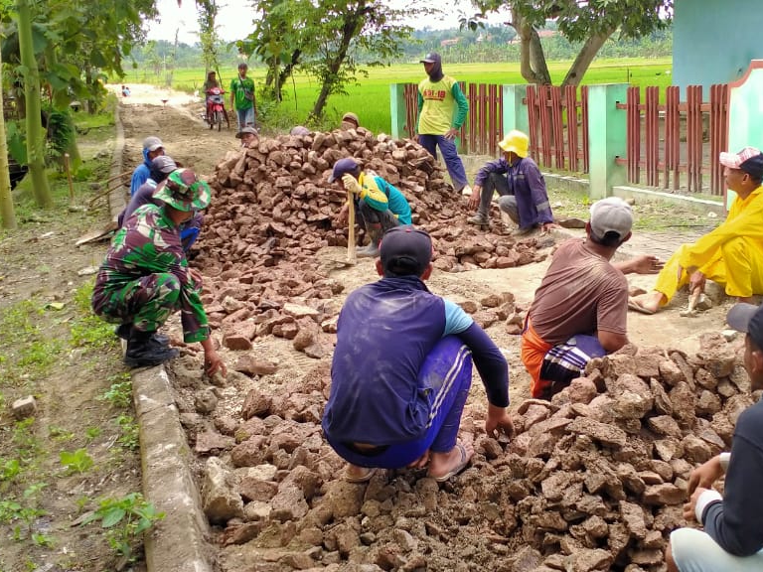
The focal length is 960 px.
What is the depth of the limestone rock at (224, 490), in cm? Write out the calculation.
Edges: (210, 456), (227, 521)
Actual size ≈ 26.2 cm
Size in the image = √((227 - 210)² + (521 - 456)²) = 67 px
Distance from the camera = focal length · actual size / size in the image = 960 · 26.2 / 67 = 375.4 cm
